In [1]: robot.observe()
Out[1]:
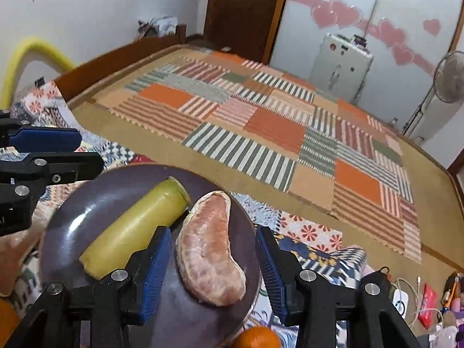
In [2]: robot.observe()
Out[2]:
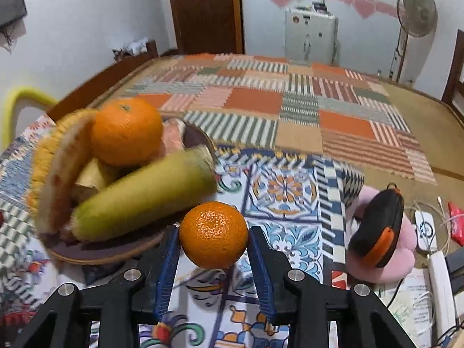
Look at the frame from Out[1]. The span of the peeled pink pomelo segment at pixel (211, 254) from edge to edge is 1.7 inches.
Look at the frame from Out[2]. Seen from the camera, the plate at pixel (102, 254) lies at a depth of 5.5 inches.
